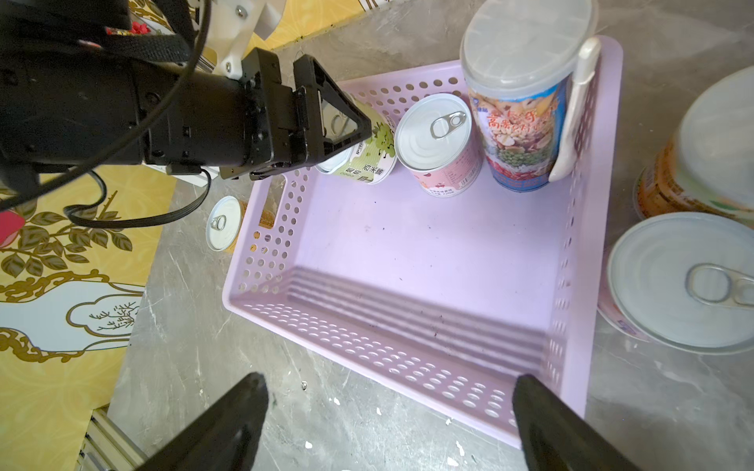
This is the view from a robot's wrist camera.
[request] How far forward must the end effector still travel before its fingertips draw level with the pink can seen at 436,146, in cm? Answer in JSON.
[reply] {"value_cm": 19.3}
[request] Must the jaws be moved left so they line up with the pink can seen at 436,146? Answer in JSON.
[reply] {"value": false}
